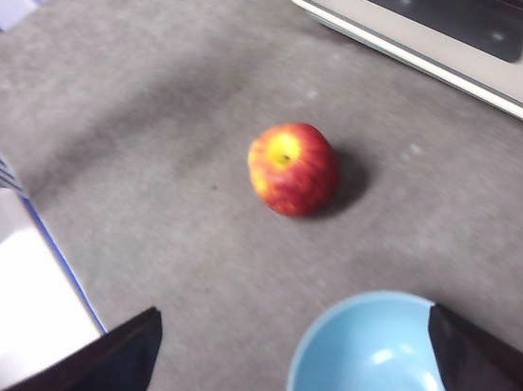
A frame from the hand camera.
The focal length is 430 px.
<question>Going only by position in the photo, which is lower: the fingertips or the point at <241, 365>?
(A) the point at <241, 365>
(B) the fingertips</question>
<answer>A</answer>
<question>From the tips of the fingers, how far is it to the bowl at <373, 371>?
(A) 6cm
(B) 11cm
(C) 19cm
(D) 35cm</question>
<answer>C</answer>
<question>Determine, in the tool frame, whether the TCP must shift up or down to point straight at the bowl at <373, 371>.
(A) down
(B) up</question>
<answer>A</answer>
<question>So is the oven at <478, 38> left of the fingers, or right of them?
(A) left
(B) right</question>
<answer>B</answer>
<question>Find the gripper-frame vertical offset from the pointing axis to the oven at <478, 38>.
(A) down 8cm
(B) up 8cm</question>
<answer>B</answer>
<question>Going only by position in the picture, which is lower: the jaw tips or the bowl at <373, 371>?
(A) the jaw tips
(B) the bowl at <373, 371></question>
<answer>B</answer>
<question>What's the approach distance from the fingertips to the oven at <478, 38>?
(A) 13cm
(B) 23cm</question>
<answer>B</answer>
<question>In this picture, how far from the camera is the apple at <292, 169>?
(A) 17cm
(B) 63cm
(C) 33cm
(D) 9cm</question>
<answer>C</answer>
